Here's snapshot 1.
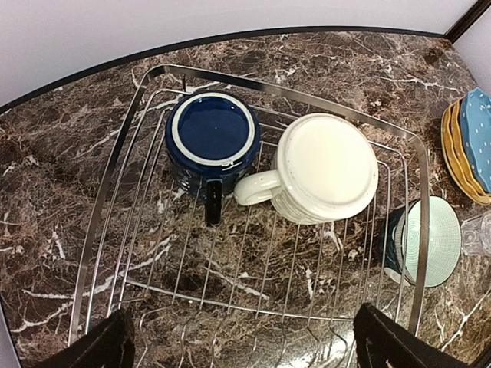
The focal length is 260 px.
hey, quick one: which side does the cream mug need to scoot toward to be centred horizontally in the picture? left
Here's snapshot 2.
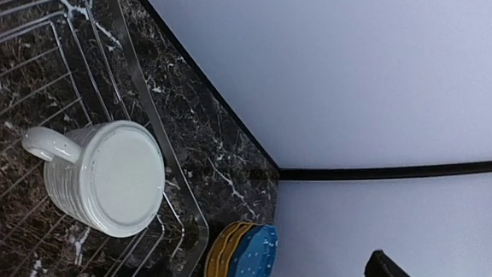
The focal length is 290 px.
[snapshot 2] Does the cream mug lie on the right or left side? left
